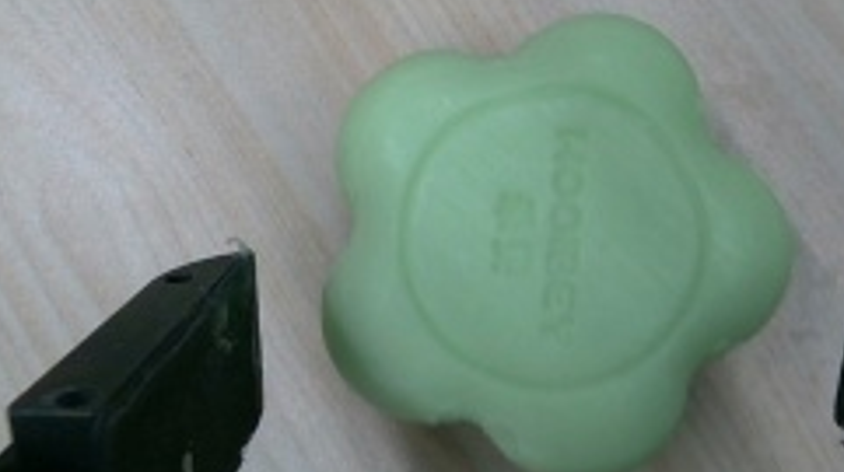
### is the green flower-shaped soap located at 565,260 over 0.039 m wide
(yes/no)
Yes.

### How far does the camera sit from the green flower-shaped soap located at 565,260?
0.097 m.

